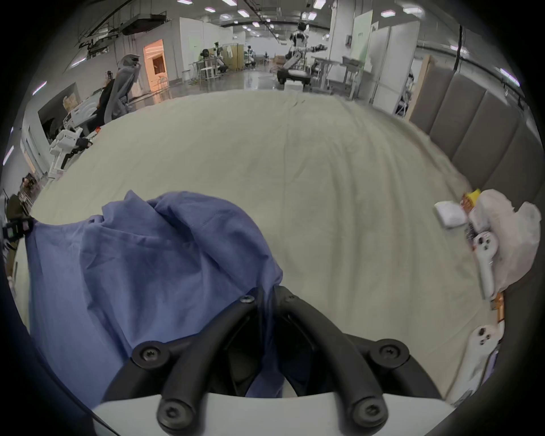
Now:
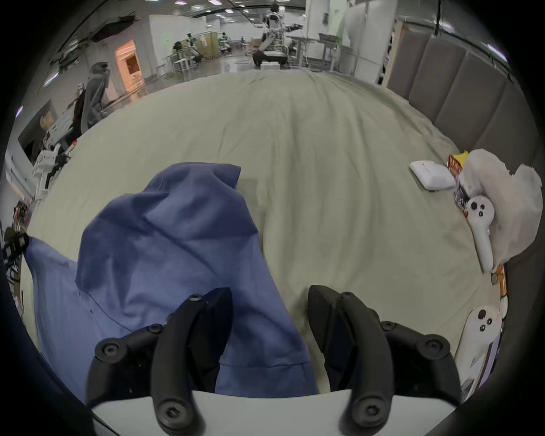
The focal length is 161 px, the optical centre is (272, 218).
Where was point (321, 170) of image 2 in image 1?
[373, 204]
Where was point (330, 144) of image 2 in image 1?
[376, 181]
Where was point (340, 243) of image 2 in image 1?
[390, 265]
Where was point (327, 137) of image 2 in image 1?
[373, 174]
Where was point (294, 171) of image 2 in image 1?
[354, 203]
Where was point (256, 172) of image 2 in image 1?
[324, 199]
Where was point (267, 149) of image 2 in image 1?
[329, 179]
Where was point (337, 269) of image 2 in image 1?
[389, 284]
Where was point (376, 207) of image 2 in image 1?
[411, 238]
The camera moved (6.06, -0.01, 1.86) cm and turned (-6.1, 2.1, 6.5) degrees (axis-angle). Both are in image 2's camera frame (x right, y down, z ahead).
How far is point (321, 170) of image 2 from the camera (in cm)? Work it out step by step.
In image 1: (373, 204)
Lens distortion: too large to triangulate
Depth by eye ~ 14.7 cm
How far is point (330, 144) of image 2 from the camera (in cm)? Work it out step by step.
In image 1: (376, 181)
Lens distortion: too large to triangulate
Depth by eye ~ 16.8 cm
